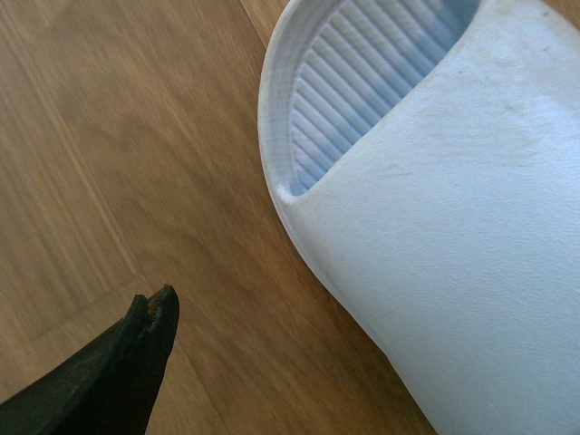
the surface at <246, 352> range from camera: 15.9 cm
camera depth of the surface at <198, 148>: 15.1 cm
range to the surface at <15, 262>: 20.4 cm
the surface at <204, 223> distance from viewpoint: 15.6 cm
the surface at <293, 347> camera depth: 15.0 cm
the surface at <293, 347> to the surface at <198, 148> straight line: 9.2 cm
